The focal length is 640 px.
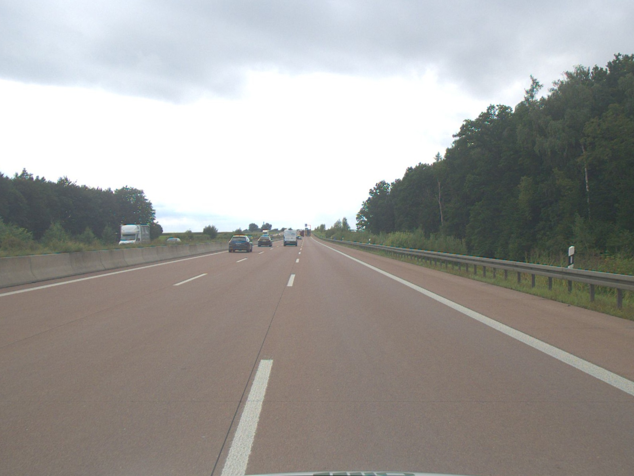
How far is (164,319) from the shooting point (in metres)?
11.7

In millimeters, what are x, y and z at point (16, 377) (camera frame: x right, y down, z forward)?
(-3228, 1425, 6948)

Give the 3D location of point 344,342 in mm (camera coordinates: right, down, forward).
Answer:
(396, 1452, 9294)

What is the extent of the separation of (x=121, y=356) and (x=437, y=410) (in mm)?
4357

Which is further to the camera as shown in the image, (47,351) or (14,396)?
(47,351)

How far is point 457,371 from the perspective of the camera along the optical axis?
24.1ft

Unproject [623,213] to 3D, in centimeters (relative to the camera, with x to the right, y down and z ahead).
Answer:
(3456, -262, 7137)

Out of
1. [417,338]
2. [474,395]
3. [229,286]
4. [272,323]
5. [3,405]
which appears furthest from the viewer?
[229,286]

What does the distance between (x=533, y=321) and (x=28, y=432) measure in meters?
9.12

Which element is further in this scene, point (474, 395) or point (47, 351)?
point (47, 351)

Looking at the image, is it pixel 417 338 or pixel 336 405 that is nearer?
pixel 336 405

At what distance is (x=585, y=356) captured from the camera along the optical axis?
8304mm

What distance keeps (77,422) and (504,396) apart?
12.8 feet

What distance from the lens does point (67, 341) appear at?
933 centimetres

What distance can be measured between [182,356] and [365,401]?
3.09 metres

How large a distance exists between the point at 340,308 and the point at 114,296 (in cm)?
596

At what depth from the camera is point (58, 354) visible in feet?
27.3

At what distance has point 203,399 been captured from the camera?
608cm

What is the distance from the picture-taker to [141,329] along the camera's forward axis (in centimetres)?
1051

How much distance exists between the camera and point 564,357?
27.2ft

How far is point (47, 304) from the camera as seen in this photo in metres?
14.1

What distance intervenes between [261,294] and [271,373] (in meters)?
9.73

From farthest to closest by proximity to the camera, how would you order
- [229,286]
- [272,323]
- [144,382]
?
[229,286] → [272,323] → [144,382]
